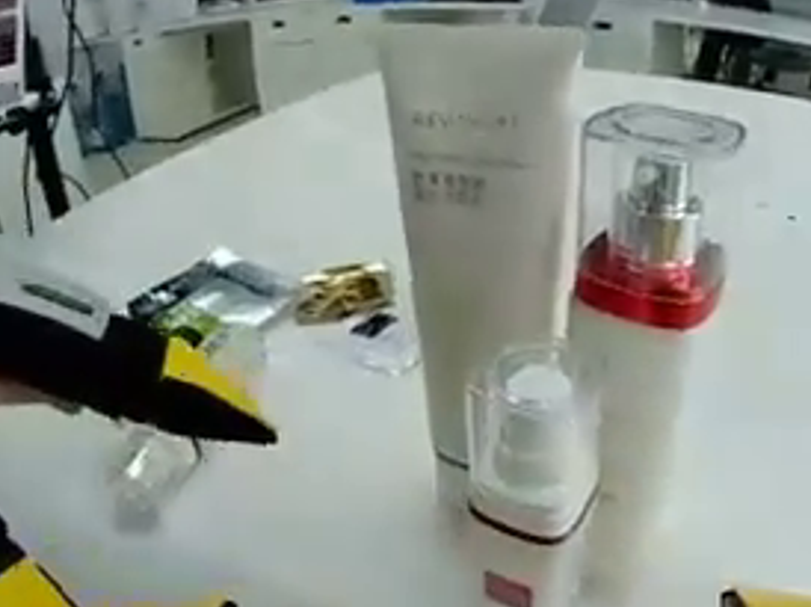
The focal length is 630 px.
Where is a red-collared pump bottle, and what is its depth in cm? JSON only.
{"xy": [655, 164], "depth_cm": 14.7}
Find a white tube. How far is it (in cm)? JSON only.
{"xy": [478, 93], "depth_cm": 16.3}
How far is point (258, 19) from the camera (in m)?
2.701
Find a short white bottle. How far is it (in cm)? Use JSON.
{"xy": [531, 401], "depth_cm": 13.7}
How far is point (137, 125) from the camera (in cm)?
328.0
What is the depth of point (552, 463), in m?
0.141
